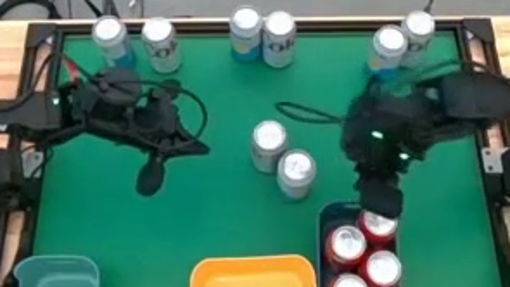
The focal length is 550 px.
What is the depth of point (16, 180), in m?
0.909
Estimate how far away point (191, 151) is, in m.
0.886
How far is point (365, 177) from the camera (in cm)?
80.2
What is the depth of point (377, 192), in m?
0.755
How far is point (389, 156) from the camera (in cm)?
77.0
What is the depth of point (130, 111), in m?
0.839
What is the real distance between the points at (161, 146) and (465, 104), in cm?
44.2
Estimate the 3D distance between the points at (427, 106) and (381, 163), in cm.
13.2
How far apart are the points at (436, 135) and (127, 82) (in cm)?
42.0
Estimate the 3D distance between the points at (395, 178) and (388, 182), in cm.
2.3
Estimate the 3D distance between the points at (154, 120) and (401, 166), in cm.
36.1
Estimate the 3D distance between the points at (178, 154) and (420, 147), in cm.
38.0
